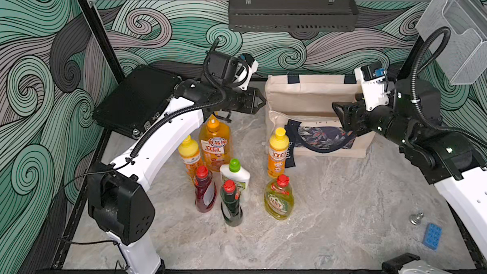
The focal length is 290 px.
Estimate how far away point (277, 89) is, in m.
0.922
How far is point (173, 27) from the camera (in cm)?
109.3
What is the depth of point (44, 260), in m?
0.813
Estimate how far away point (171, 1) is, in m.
1.018
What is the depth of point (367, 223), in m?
0.860
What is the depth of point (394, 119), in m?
0.551
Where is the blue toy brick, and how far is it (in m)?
(432, 238), 0.816 m
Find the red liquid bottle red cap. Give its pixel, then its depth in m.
(205, 197), 0.803 m
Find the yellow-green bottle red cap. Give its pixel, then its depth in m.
(280, 200), 0.791 m
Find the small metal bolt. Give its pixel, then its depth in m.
(415, 219), 0.848 m
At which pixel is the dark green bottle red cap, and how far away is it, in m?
(232, 213), 0.773 m
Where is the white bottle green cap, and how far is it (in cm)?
(233, 171), 78.3 cm
